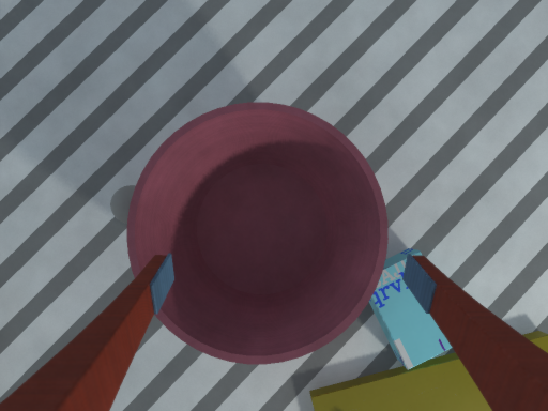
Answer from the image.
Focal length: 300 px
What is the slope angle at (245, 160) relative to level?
Around 70°
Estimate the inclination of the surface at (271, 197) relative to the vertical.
Around 90°
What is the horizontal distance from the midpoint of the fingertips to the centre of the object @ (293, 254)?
Around 2.3 cm
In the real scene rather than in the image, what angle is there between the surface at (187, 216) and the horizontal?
Around 71°
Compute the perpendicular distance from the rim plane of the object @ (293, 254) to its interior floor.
Around 6.8 cm
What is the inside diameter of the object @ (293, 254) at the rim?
Around 15.4 cm
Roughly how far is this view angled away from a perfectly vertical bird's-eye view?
Around 4°
